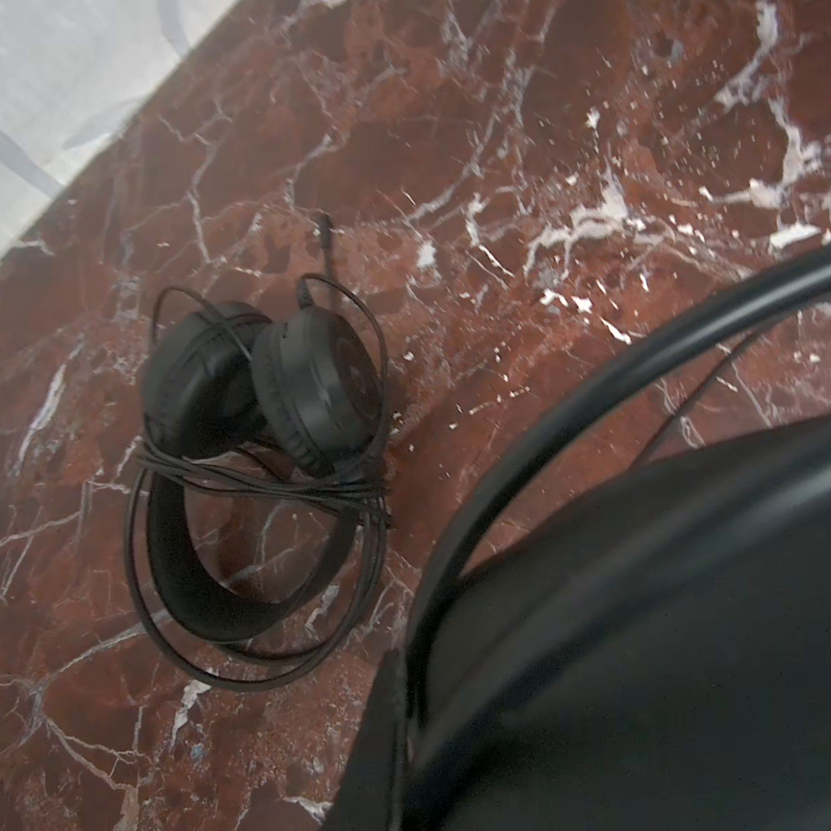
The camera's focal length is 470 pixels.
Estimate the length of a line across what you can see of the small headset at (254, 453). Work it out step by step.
True span ≈ 15.5 cm
Edge pixels: (140, 453), (383, 453)
Span in pixels = 383 - 140 = 243 px
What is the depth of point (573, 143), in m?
0.355
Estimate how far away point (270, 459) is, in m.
0.356
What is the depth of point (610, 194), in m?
0.337
